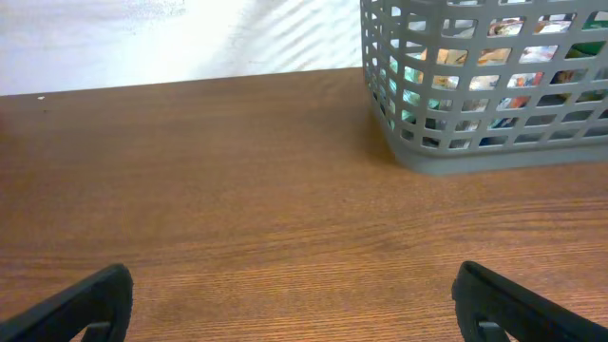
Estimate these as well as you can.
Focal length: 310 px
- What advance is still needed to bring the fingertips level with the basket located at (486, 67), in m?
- 0.188 meters.
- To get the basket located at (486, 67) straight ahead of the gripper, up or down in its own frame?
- Up.
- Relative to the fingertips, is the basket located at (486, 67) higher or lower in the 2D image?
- Higher.
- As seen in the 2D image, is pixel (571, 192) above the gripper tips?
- Yes.
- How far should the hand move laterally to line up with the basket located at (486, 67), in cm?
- 14.7 centimeters to the right.
